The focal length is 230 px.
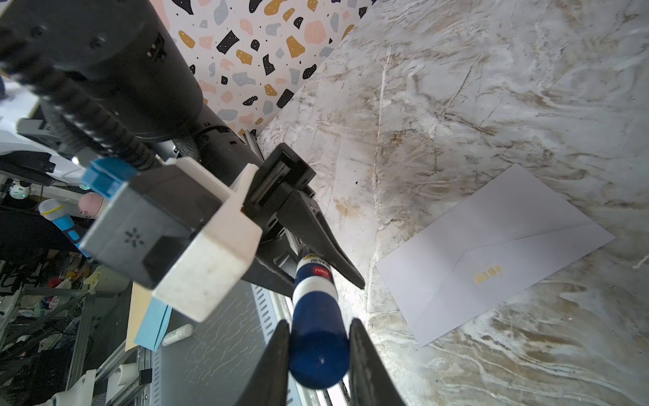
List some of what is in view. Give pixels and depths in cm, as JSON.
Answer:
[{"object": "blue glue stick", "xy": [318, 309], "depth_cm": 9.4}]

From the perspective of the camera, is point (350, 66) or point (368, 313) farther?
point (350, 66)

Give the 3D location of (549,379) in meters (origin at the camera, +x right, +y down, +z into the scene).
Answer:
(0.218, 0.159, 0.216)

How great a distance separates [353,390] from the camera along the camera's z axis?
0.240 feet

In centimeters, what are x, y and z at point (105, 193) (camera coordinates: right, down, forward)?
(-7.7, -0.2, 8.1)

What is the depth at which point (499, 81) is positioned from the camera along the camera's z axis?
33.0 cm

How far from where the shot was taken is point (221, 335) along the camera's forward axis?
46.9cm

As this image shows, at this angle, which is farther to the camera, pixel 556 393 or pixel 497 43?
pixel 497 43

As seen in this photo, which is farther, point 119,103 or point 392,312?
point 392,312

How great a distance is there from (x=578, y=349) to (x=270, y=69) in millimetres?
718

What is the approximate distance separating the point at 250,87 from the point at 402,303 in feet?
1.993

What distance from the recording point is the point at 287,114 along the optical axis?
60.4cm

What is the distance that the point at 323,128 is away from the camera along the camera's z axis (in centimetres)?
50.6

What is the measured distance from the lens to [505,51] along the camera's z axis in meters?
0.339

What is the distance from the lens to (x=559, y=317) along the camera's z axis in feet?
0.739

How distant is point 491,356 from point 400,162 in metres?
0.258

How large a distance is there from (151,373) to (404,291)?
65.0cm

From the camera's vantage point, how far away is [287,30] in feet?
1.890
